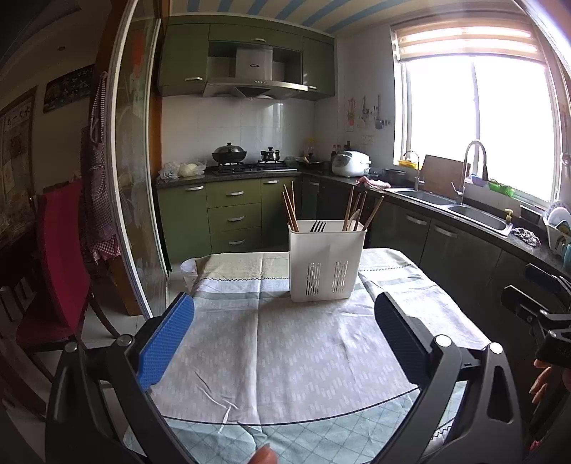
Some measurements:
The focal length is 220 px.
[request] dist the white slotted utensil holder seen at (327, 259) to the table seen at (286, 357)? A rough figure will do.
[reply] 190 mm
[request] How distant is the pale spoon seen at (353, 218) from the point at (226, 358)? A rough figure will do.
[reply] 350 mm
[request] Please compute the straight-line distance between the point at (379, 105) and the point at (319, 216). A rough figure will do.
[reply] 1171 mm
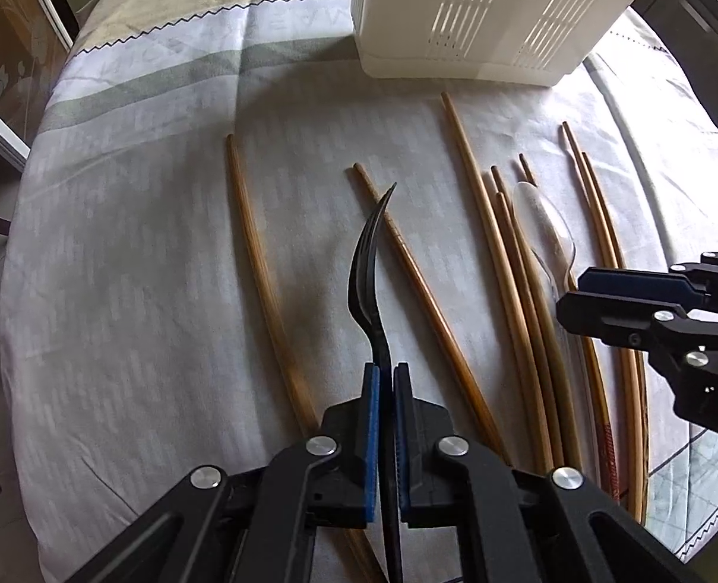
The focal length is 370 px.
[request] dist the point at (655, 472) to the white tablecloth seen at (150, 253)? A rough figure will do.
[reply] 292 mm
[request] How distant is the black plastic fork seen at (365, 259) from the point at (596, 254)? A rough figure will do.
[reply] 127 mm
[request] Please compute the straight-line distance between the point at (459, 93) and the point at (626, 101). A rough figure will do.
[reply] 152 mm
